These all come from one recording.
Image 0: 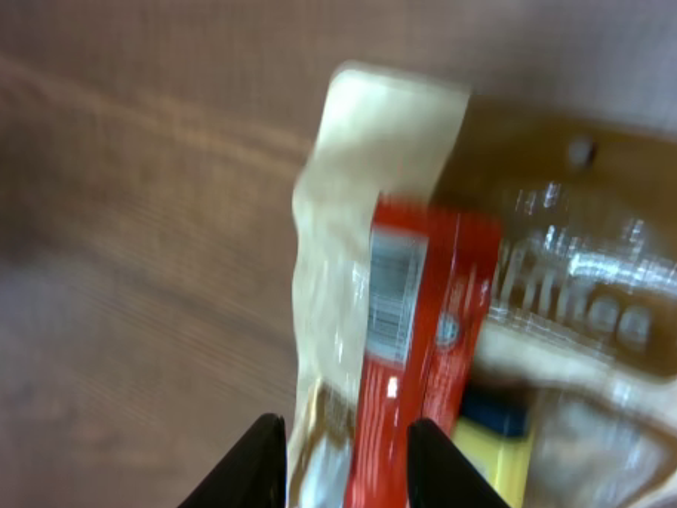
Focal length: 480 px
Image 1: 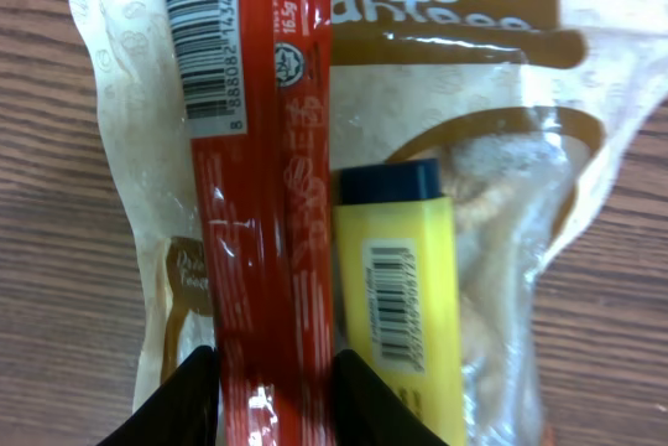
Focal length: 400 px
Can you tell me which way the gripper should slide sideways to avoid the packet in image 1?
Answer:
Left
